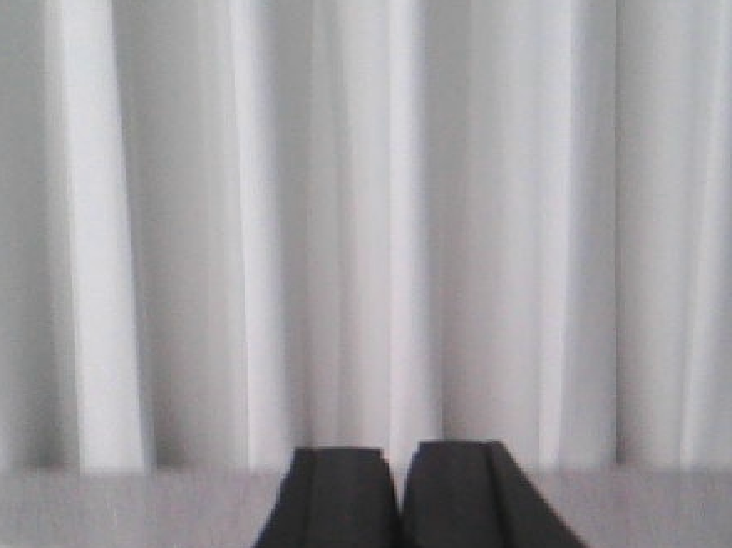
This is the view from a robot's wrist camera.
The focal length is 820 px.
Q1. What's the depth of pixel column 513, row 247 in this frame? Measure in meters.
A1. About 0.742 meters.

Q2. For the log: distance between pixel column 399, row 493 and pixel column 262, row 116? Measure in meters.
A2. About 0.337 meters.

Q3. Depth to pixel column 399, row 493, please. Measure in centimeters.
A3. About 65.4 centimeters.

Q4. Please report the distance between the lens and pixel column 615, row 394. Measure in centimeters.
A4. About 74.8 centimeters.

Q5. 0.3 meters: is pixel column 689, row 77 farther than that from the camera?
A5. Yes.

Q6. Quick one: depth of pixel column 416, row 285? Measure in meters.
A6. About 0.726 meters.

